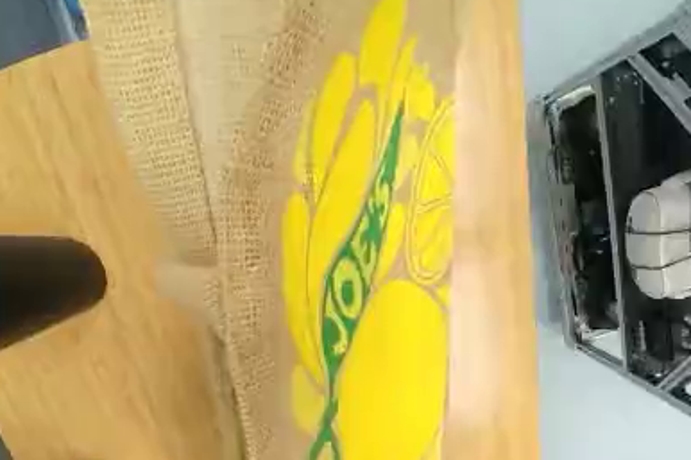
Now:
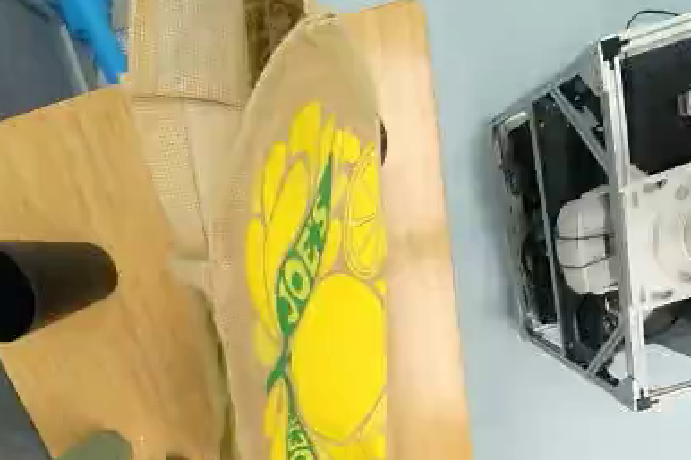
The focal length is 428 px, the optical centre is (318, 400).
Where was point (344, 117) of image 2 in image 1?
[425, 44]
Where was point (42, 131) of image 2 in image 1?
[10, 97]
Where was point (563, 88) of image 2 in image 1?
[646, 53]
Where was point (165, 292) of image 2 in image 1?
[165, 300]
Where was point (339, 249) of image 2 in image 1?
[399, 246]
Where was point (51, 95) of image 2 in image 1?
hidden
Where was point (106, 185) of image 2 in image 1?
[91, 165]
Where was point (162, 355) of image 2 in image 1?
[161, 376]
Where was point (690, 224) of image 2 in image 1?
out of view
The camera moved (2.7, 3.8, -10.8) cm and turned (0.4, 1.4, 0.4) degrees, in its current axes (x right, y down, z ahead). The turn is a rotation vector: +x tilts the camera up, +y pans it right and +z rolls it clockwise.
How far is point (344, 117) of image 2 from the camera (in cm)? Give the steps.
Match in image 1: (425, 44)
Lens distortion: small
Without the rotation = (425, 44) rotated by (-0.4, -1.4, -0.4) degrees = (411, 50)
Disparity in x = 411 - 344 = 67 px
Pixels from centre = 411 - 318 = 93 px
Depth = (focal length × move right - pixels from centre × move ahead) / disparity = (428 × 2.7 - 93 × (-10.8)) / 67 = (1155.6 - (-1004.4)) / 67 = 2160 / 67 = 32.2 cm
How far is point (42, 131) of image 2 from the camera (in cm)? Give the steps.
Match in image 1: (10, 97)
Lens distortion: too large to triangulate
Estimated depth ≈ 47.1 cm
